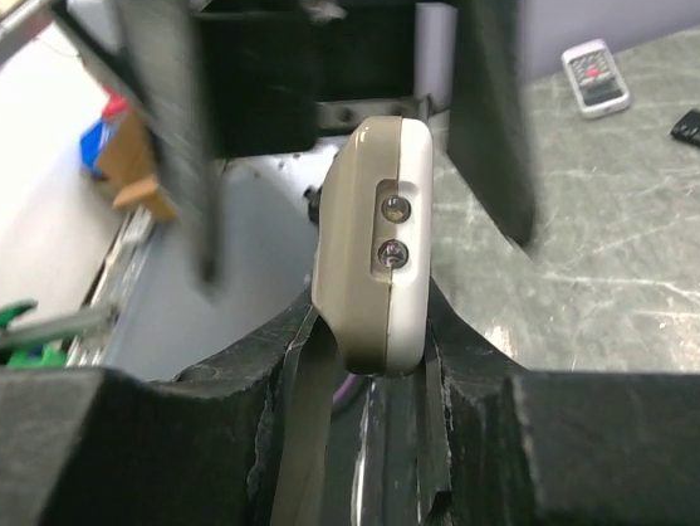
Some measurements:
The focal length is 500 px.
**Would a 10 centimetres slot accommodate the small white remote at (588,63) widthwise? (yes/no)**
Yes.

